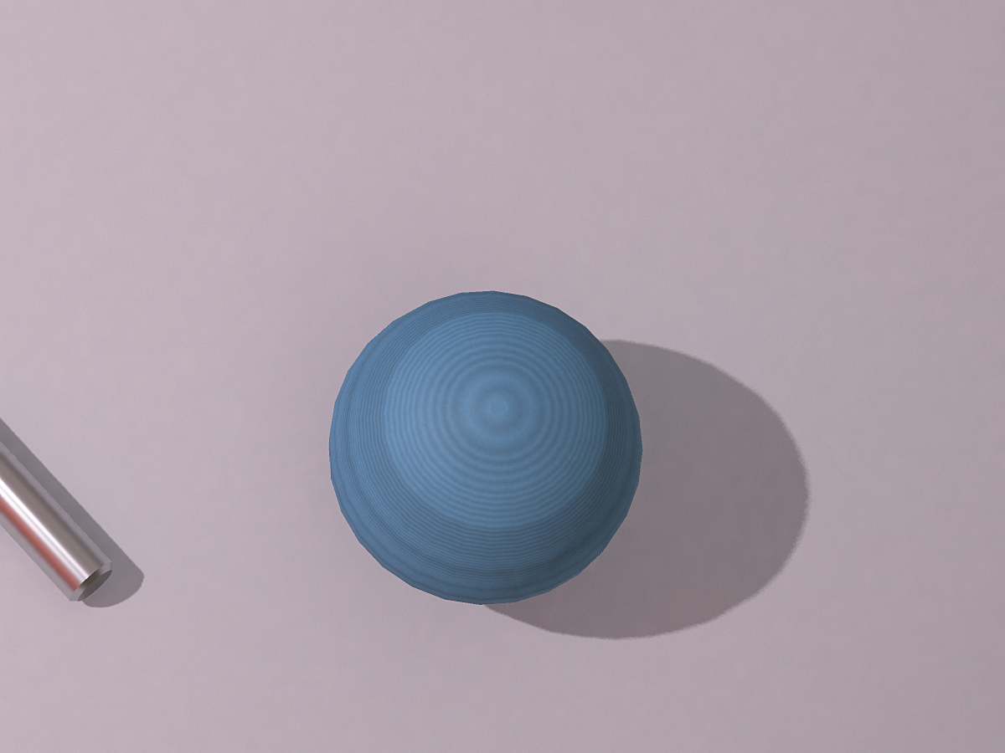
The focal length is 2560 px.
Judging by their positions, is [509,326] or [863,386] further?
[863,386]

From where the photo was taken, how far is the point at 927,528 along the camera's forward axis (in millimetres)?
497

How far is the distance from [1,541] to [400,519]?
0.280 feet

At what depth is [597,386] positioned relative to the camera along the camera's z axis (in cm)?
44.6

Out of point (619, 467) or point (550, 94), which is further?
point (550, 94)

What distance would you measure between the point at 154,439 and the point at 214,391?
0.049ft

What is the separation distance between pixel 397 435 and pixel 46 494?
0.250 feet

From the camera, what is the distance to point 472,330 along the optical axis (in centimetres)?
44.5

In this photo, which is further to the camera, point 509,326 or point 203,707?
point 203,707

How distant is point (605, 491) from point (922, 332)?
94 mm

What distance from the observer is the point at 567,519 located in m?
0.442

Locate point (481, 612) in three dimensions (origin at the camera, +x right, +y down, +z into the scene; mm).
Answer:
(-4, 45, 484)

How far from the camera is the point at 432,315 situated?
0.451 meters

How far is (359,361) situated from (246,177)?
0.213 feet

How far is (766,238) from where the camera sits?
510 mm

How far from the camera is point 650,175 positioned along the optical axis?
511 millimetres

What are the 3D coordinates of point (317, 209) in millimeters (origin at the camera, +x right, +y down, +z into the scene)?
(-36, -33, 503)

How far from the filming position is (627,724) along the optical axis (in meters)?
0.481

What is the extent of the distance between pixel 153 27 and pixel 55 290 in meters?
0.058

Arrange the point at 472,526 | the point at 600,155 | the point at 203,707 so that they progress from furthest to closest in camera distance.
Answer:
the point at 600,155 → the point at 203,707 → the point at 472,526

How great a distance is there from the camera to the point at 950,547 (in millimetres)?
496

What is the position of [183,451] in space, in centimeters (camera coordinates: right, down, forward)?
(-6.1, 1.4, 48.7)

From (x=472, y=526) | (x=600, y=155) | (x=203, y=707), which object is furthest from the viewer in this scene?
(x=600, y=155)
